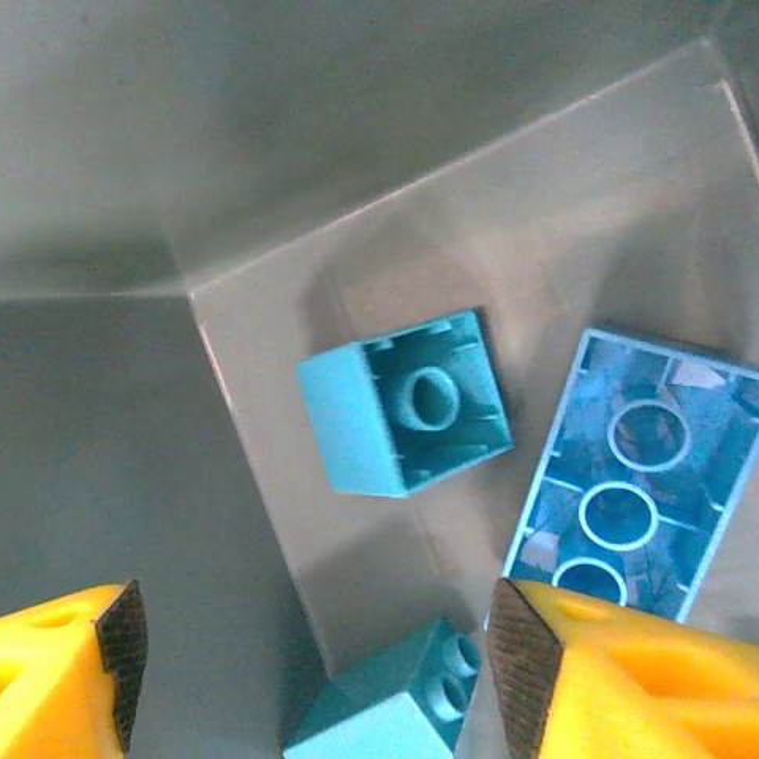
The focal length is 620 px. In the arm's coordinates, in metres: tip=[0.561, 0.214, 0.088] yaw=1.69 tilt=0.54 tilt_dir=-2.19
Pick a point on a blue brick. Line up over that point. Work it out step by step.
Blue brick: at (399, 704)
Spot straight below the gripper: (420, 500)
Gap right in the picture ≈ 0.003 m
Gap up in the picture ≈ -0.036 m
Picture right, in the arm's axes = (cos(yaw), sin(yaw)) = (cos(1.69), sin(1.69)) = (-0.119, 0.993)
Picture up, in the arm's axes = (-sin(yaw), cos(yaw)) = (-0.993, -0.119)
Move = gap right · picture right + gap up · picture up = 0.003 · (-0.119, 0.993) + (-0.036) · (-0.993, -0.119) = (0.035, 0.007) m
Target = tip + move = (0.561, 0.214) + (0.035, 0.007) = (0.596, 0.221) m
Length of the move = √(0.035² + 0.007²) = 0.036 m
Already lined up (within 0.02 m)? 0.036 ≥ 0.02, so no
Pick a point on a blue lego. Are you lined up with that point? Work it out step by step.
Blue lego: at (402, 404)
Spot straight below the gripper: (420, 500)
Gap right in the picture ≈ -0.001 m
Gap up in the picture ≈ 0.025 m
Picture right, in the arm's axes = (cos(yaw), sin(yaw)) = (cos(1.69), sin(1.69)) = (-0.119, 0.993)
Picture up, in the arm's axes = (-sin(yaw), cos(yaw)) = (-0.993, -0.119)
Move = gap right · picture right + gap up · picture up = -0.001 · (-0.119, 0.993) + 0.025 · (-0.993, -0.119) = (-0.025, -0.004) m
Target = tip + move = (0.561, 0.214) + (-0.025, -0.004) = (0.536, 0.210) m
Length of the move = √((-0.025)² + (-0.004)²) = 0.025 m
Lined up (within 0.02 m)? 0.025 ≥ 0.02, so no
